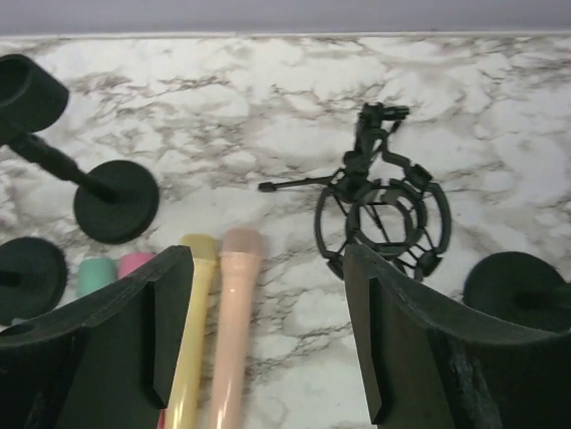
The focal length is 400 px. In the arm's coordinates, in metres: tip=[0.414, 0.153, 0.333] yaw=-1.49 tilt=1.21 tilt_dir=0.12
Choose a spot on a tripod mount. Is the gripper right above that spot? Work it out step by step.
Tripod mount: at (357, 195)
Where the gripper would land: (307, 313)
Error right in the picture ≈ 0.047 m
Error up in the picture ≈ 0.066 m
Picture right, in the arm's axes = (cos(yaw), sin(yaw)) = (cos(-1.49), sin(-1.49)) = (0.081, -0.997)
Picture up, in the arm's axes = (-sin(yaw), cos(yaw)) = (0.997, 0.081)
Move = error right · picture right + error up · picture up = 0.047 · (0.081, -0.997) + 0.066 · (0.997, 0.081) = (0.070, -0.042) m
New position = tip + move = (0.414, 0.153) + (0.070, -0.042) = (0.484, 0.111) m
Length of the move = √(0.070² + (-0.042)²) = 0.082 m
Lined up (within 0.02 m)? 0.082 ≥ 0.02, so no
